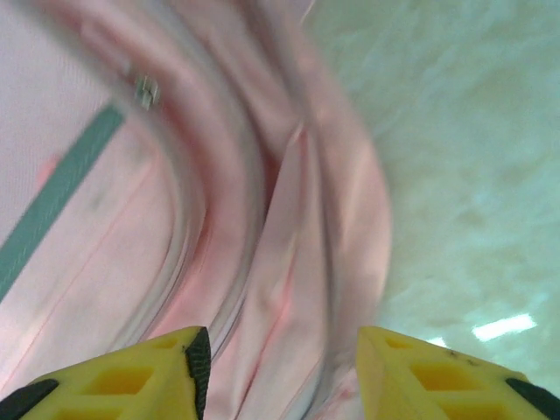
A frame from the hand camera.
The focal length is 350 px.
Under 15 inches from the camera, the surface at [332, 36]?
Yes
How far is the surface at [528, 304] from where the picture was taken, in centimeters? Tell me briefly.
In camera coordinates, the surface at [528, 304] has a depth of 18.9 centimeters.
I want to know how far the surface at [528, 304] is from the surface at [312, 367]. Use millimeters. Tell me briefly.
The 3D distance between the surface at [528, 304] and the surface at [312, 367] comes to 130 millimeters.
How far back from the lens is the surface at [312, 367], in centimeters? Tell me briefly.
The surface at [312, 367] has a depth from the camera of 22.1 centimeters.
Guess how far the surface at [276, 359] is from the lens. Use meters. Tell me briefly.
The range from the camera to the surface at [276, 359] is 0.226 meters.
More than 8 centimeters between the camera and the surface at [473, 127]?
Yes
